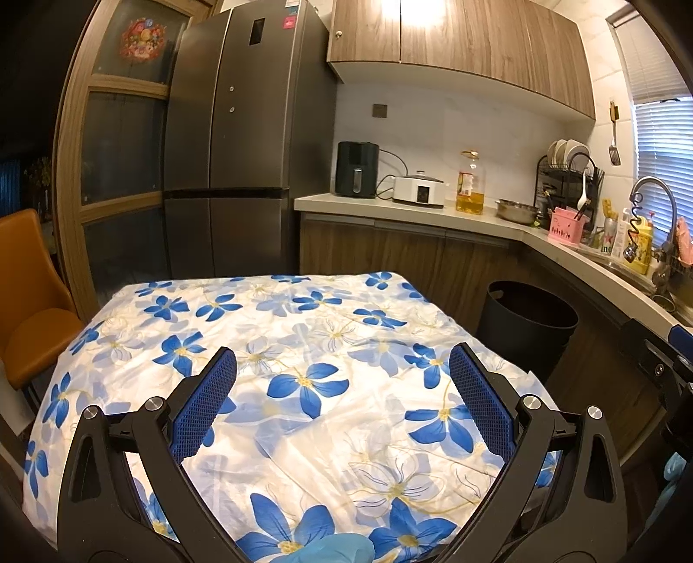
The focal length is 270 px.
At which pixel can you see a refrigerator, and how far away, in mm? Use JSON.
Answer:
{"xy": [234, 143], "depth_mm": 914}

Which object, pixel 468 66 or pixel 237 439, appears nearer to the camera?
pixel 237 439

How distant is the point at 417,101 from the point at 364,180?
654 mm

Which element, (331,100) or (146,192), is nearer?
(146,192)

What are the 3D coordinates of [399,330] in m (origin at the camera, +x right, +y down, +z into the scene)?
(0.101, 0.098, 0.463)

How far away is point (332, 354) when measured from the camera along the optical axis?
0.381 meters

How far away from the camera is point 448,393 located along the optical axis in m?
0.319

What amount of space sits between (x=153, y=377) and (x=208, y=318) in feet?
0.582

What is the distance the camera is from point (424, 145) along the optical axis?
1379mm

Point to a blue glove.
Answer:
(341, 548)

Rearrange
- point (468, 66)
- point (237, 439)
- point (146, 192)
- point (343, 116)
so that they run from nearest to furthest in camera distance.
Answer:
point (237, 439) → point (468, 66) → point (146, 192) → point (343, 116)

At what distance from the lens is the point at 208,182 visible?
3.271 feet

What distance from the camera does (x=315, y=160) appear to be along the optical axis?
1245 millimetres

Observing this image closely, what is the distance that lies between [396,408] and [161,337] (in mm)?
377

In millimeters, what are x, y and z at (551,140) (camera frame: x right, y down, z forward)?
(1352, -876, 1141)

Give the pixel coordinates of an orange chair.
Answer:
[30,298]

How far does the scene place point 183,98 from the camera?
878 millimetres

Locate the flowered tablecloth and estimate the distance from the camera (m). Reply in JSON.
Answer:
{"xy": [302, 368], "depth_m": 0.346}

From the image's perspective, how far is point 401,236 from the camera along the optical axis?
1.051m

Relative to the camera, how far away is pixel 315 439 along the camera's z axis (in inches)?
9.54

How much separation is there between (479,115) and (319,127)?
974 millimetres
